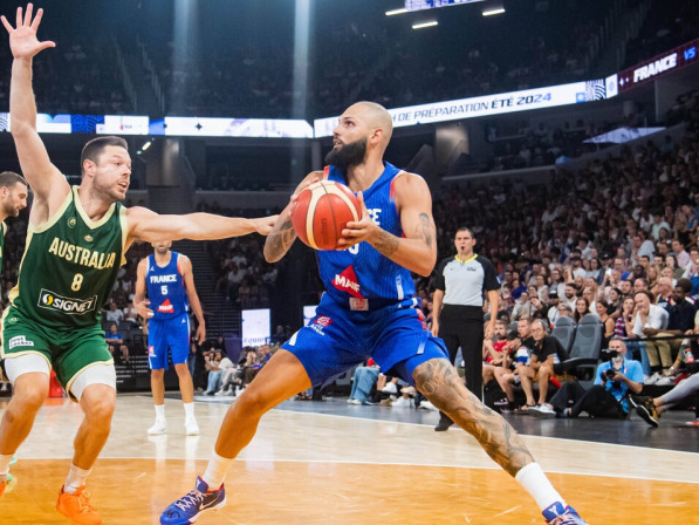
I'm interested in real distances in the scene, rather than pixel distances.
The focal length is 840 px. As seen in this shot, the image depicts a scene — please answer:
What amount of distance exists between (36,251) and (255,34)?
31.5 m

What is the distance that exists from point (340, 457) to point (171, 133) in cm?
2247

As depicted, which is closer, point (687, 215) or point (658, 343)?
point (658, 343)

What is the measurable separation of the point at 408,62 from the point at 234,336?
14.0 meters

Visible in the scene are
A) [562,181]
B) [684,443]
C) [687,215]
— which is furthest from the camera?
[562,181]

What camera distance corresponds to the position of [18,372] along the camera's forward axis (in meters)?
4.30

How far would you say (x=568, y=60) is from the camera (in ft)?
91.7

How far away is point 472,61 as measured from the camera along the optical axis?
31273mm

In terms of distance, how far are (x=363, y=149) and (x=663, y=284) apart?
29.7 ft

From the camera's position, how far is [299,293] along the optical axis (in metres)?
25.5

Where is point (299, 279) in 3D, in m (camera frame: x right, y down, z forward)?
(-1.54, 0.52, 25.66)

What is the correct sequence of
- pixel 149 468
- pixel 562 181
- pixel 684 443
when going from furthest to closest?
pixel 562 181 > pixel 684 443 > pixel 149 468

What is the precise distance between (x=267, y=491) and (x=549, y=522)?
7.13ft

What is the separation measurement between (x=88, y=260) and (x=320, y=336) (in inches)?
51.8

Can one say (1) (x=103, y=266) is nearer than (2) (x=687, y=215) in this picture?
Yes

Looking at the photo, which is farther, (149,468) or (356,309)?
(149,468)

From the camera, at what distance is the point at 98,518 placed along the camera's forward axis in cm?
418

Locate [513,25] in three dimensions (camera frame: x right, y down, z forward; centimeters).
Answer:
(602, -872, 3129)

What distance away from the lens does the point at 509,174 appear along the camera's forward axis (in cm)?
2763

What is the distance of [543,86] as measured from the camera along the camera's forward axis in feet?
84.9

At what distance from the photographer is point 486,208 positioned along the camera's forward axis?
2543cm

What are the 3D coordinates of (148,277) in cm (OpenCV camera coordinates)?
(-218, 16, 900)

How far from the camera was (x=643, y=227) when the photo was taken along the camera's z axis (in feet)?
55.9
